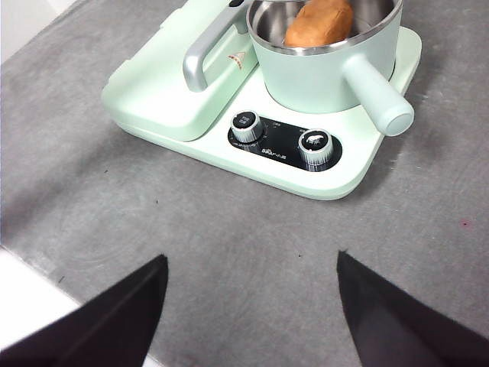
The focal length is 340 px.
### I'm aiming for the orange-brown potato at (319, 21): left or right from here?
right

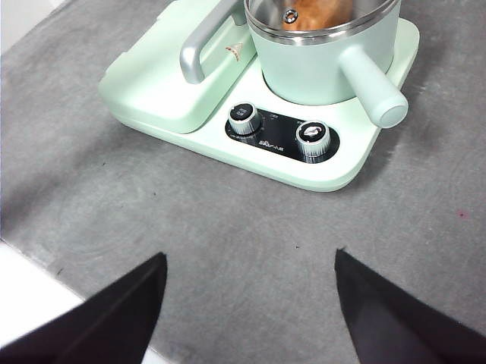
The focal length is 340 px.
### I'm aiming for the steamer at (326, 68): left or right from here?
right

